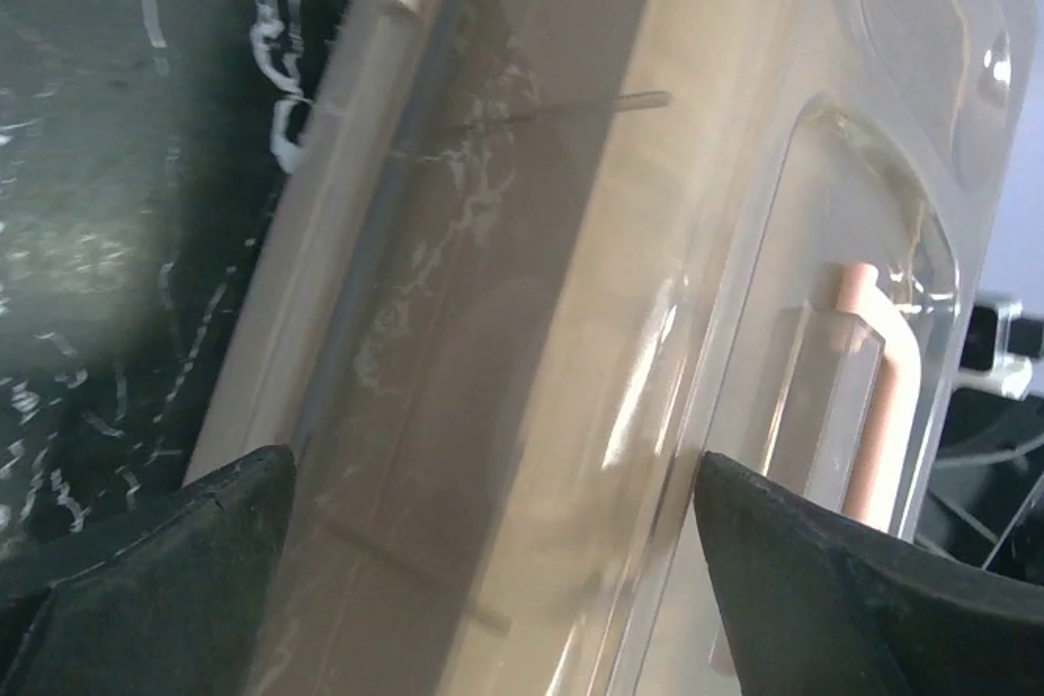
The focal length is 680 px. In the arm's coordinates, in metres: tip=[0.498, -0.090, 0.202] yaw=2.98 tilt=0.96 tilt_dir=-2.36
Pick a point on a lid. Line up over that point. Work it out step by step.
Lid: at (621, 262)
Going straight down, the gripper lands at: (489, 463)
Offset right in the image: about 0.024 m
Offset up in the image: about 0.044 m
Image right, in the arm's axes = (cos(yaw), sin(yaw)) = (cos(2.98), sin(2.98)) = (-0.987, 0.161)
Image up, in the arm's axes = (-sin(yaw), cos(yaw)) = (-0.161, -0.987)
Move = offset right * image right + offset up * image up = 0.024 * (-0.987, 0.161) + 0.044 * (-0.161, -0.987) = (-0.031, -0.040) m
Goal = tip + move = (0.498, -0.090) + (-0.031, -0.040) = (0.467, -0.130) m
Length of the move = sqrt((-0.031)^2 + (-0.040)^2) = 0.051 m
Lined up already (within 0.02 m)? 0.051 >= 0.02, so no
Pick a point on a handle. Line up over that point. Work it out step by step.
Handle: at (884, 439)
Going straight down, the gripper lands at: (489, 463)
Offset right in the image: about 0.120 m
Offset up in the image: about -0.006 m (measured in the arm's xy plane; from this camera angle, the point appears above the landing spot)
Image right, in the arm's axes = (cos(yaw), sin(yaw)) = (cos(2.98), sin(2.98)) = (-0.987, 0.161)
Image up, in the arm's axes = (-sin(yaw), cos(yaw)) = (-0.161, -0.987)
Move = offset right * image right + offset up * image up = 0.120 * (-0.987, 0.161) + (-0.006) * (-0.161, -0.987) = (-0.117, 0.025) m
Goal = tip + move = (0.498, -0.090) + (-0.117, 0.025) = (0.381, -0.065) m
Length of the move = sqrt((-0.117)^2 + 0.025^2) = 0.120 m
Lined up already (within 0.02 m)? 0.120 >= 0.02, so no
